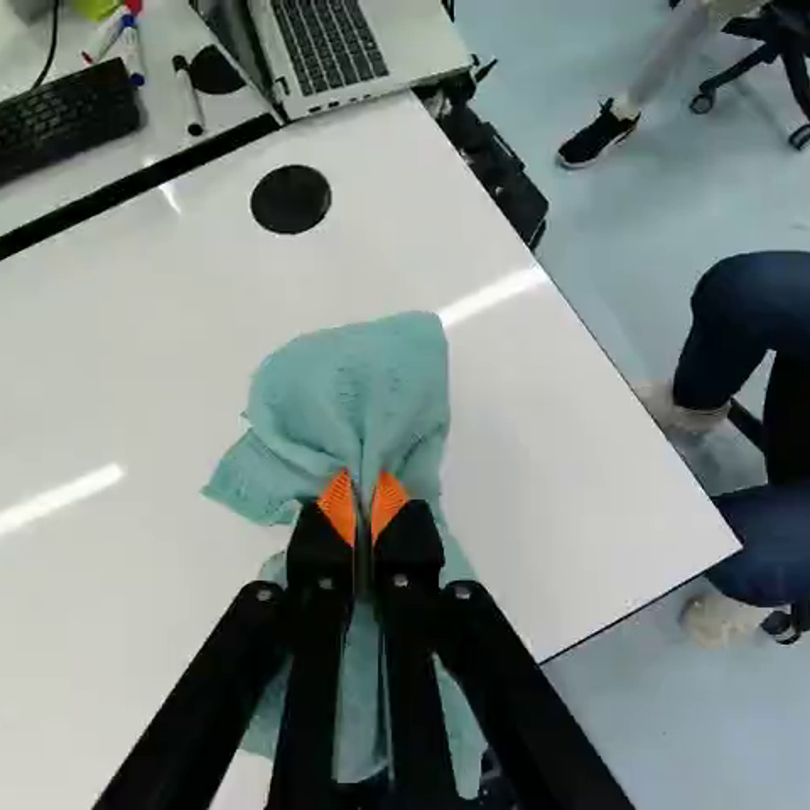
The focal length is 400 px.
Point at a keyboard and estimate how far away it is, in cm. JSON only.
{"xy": [331, 43], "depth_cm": 47.4}
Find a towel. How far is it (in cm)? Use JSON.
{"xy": [353, 397], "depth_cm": 17.4}
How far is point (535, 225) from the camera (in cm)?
115.2
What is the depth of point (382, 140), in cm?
45.5
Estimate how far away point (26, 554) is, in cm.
36.4
